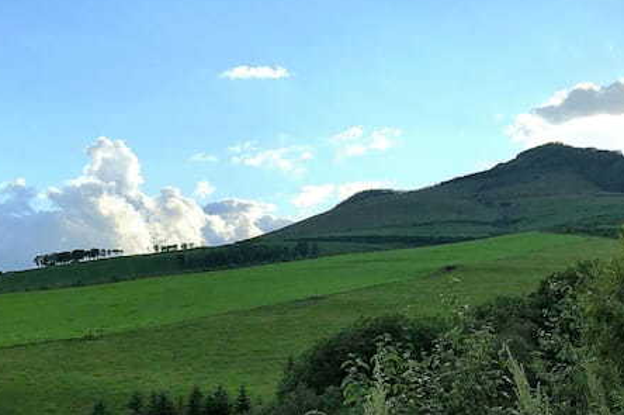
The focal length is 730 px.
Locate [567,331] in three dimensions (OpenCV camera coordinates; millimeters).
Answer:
(14670, 7117, 41589)

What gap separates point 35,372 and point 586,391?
7572cm

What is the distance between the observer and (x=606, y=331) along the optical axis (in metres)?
26.0

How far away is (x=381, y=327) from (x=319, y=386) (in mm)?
4947

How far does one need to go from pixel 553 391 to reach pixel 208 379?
62.0 meters

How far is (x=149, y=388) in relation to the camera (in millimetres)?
71646

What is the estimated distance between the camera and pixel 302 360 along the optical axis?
133ft

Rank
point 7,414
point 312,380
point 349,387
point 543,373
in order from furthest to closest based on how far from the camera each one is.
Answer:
point 7,414
point 312,380
point 543,373
point 349,387

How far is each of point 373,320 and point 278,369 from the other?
3643 cm

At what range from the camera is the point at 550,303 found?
180 ft

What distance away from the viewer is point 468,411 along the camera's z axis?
11.9 meters

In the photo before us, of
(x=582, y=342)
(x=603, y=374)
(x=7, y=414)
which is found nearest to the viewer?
(x=603, y=374)

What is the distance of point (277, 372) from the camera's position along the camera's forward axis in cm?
7442

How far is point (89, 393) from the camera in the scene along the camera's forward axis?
7164 cm

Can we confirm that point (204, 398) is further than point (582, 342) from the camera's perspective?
Yes

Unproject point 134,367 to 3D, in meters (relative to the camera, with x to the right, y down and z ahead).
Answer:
(-19.57, 17.65, 79.53)

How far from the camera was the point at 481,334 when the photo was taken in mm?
13345

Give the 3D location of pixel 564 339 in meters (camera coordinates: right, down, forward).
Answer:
(9.70, 5.08, 27.81)

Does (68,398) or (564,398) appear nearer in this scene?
(564,398)

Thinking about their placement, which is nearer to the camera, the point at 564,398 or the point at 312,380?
the point at 564,398

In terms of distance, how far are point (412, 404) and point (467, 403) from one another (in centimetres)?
106

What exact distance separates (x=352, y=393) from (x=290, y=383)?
1160 inches

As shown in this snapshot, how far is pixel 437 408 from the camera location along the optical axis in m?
11.8
